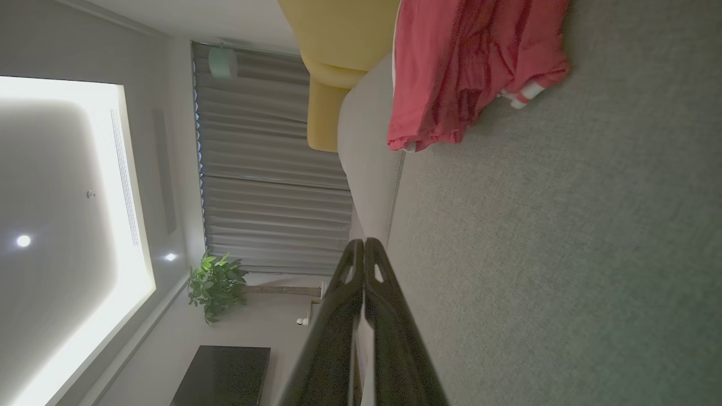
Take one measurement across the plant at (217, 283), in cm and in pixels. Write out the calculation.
True size ~ 70.7 cm
Endpoints: (189, 303), (240, 267)
Apparent size = sqrt((240 - 189)**2 + (303 - 267)**2) = 62 px
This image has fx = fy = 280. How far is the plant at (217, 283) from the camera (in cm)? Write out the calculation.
Distance = focal length * true size / apparent size = 280 * 70.7 / 62 = 319.3 cm
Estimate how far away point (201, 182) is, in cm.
367.2
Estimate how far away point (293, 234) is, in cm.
409.5
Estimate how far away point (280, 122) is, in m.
3.498
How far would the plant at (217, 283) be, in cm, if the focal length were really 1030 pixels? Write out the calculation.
Distance = focal length * true size / apparent size = 1030 * 70.7 / 62 = 1174.5 cm
